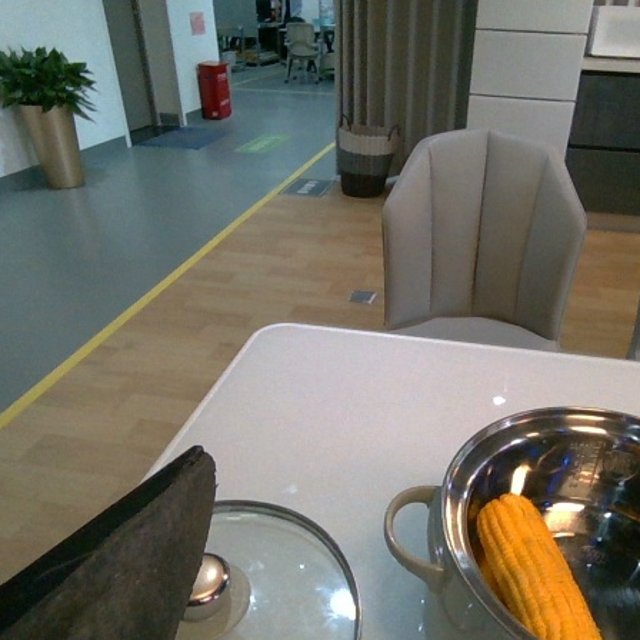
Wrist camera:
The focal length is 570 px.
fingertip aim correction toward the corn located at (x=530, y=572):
right 81mm; down 243mm
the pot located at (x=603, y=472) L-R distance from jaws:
right 162mm
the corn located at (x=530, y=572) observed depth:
372mm
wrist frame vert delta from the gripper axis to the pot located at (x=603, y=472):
down 247mm
